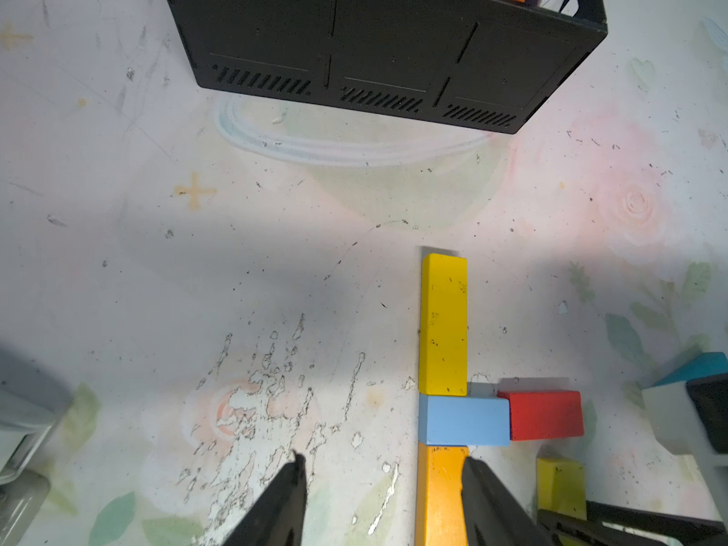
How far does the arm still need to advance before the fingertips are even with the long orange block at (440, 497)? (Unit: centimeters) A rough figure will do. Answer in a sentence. Ignoring sideways offset, the long orange block at (440, 497) is ahead of the fingertips along the approach axis by 5 cm.
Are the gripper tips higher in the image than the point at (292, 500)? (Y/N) Y.
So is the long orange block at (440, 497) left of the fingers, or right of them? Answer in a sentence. The long orange block at (440, 497) is positioned to the gripper's right.
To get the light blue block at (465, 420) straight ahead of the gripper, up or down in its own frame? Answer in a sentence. In the gripper frame, the vertical direction toward the light blue block at (465, 420) is down.
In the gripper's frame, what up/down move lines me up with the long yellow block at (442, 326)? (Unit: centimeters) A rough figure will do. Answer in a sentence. The up/down offset of the long yellow block at (442, 326) from the tool axis, in the end effector's frame, is 3 cm down.
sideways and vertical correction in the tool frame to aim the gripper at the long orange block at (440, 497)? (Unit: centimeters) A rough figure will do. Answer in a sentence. To line the gripper up with the long orange block at (440, 497) in its own frame, it should move 3 cm right and 11 cm down.
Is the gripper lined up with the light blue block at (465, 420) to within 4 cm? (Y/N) N
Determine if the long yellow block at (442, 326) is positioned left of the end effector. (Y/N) N
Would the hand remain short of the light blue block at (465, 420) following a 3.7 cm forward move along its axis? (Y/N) Y
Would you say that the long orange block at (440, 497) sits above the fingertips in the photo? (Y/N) N.
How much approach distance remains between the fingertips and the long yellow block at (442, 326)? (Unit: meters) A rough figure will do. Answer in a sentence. Depth-wise, along the approach, the long yellow block at (442, 326) lies in front of the fingers by 0.11 m.
